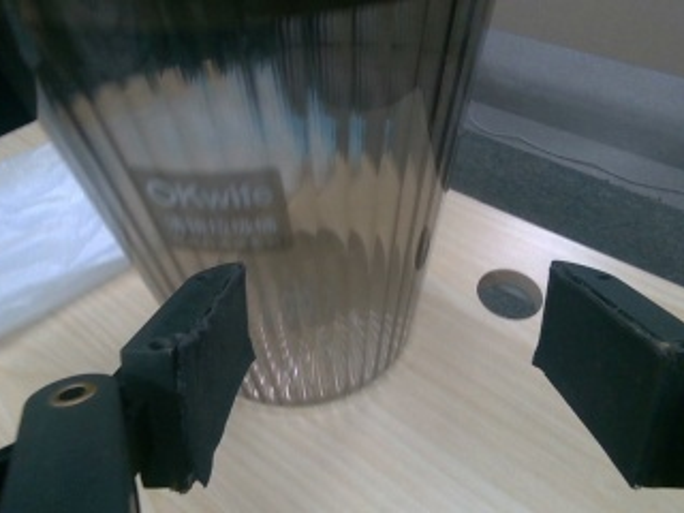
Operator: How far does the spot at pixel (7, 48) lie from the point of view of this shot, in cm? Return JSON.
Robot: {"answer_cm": 13.7}
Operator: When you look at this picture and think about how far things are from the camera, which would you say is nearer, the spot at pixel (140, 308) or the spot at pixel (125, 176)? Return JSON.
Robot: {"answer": "spot at pixel (125, 176)"}
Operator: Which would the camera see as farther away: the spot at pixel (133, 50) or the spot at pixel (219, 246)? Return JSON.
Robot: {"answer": "spot at pixel (219, 246)"}
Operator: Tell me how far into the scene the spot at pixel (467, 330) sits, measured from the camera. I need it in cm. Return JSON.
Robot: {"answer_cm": 33.6}
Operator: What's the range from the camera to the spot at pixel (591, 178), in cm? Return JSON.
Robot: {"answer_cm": 143.2}
